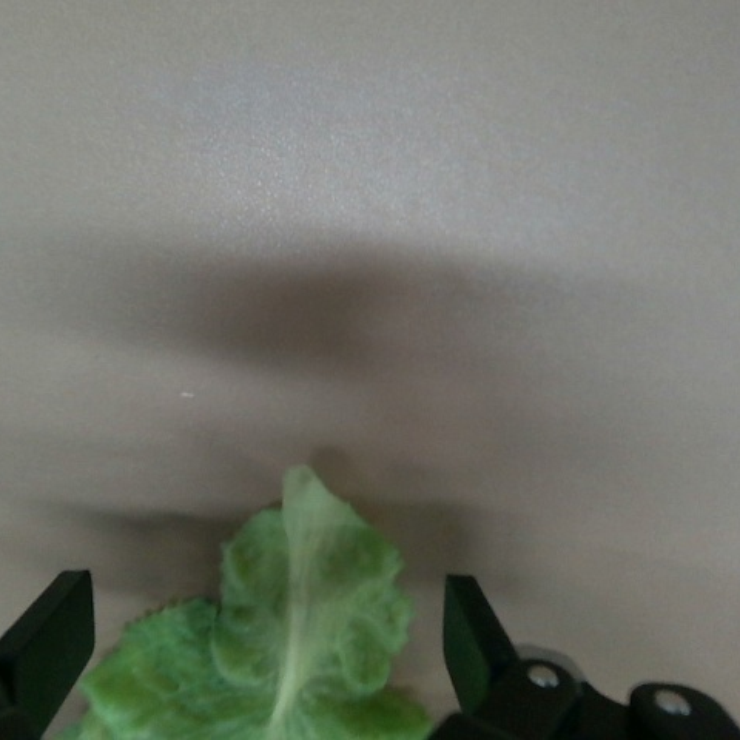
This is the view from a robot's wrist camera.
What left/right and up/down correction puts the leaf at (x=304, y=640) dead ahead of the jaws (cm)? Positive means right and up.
[+0.8, -2.6]

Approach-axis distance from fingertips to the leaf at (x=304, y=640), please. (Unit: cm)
1.9

